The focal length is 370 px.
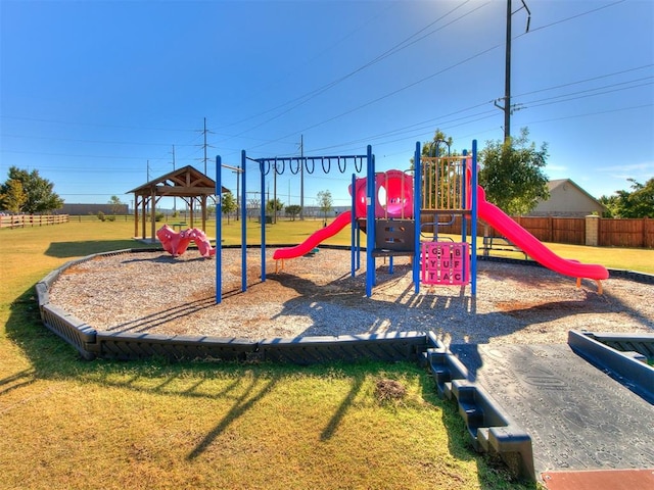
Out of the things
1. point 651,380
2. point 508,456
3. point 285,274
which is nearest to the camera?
point 508,456

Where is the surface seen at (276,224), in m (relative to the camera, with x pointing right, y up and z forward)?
(-6.51, 2.70, 48.19)

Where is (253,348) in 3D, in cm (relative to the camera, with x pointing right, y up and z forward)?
(-73, -103, 372)

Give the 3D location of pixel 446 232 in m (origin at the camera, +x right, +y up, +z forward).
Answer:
(9.94, 1.07, 31.25)

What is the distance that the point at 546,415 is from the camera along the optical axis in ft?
9.09

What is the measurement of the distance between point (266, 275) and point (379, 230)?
3.29 m

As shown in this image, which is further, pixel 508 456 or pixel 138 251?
pixel 138 251

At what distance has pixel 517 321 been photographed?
5426mm

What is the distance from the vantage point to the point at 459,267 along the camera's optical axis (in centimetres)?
724

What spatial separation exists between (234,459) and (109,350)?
2319mm

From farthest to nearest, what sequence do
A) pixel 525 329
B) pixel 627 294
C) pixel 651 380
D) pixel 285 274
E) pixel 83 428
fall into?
pixel 285 274 > pixel 627 294 > pixel 525 329 > pixel 651 380 > pixel 83 428

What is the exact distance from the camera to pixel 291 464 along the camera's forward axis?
7.25ft

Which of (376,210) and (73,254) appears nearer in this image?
(376,210)

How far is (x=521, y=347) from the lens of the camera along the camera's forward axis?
418 centimetres

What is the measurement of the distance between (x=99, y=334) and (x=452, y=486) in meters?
3.53

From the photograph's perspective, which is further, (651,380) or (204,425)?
(651,380)

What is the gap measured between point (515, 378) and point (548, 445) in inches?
40.7

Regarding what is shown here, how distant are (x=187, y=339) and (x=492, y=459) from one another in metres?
2.87

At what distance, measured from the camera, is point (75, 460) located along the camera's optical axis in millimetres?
2256

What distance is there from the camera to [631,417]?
274 cm

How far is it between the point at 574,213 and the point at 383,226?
1562 inches

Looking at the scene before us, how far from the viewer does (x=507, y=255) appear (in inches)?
587

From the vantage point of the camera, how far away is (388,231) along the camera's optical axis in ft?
23.6
